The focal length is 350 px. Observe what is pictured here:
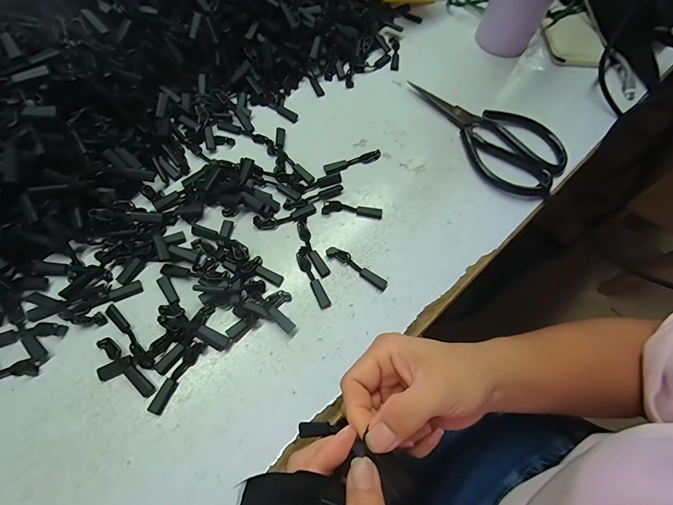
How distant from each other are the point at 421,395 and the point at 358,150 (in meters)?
0.24

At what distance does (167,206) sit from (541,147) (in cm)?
37.4

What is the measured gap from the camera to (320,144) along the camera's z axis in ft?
1.15

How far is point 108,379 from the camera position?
0.25 metres

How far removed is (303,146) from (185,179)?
0.12 m

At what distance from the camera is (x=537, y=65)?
420 millimetres

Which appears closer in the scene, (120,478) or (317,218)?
(120,478)

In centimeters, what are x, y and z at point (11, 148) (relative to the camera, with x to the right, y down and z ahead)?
(-22.6, -7.2, 24.0)

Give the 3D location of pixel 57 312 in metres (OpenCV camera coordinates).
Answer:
(-0.211, 0.045, 0.262)

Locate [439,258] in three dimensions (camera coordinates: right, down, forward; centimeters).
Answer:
(9.1, 0.5, 30.4)

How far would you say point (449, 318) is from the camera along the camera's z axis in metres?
0.75

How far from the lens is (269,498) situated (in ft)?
0.51

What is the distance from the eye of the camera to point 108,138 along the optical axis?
28.7 cm

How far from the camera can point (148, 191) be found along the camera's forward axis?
0.30 m

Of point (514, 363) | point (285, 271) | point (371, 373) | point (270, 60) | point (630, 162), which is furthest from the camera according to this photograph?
point (630, 162)

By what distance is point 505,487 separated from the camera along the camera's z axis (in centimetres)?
28.4

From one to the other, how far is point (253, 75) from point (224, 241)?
0.612ft

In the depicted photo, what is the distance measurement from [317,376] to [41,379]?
0.20 m

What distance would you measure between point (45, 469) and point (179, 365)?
99 mm

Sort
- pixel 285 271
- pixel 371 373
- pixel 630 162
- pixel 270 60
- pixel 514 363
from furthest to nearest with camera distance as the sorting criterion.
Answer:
pixel 630 162 → pixel 270 60 → pixel 285 271 → pixel 514 363 → pixel 371 373

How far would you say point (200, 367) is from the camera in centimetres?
25.6

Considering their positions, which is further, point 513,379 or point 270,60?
point 270,60
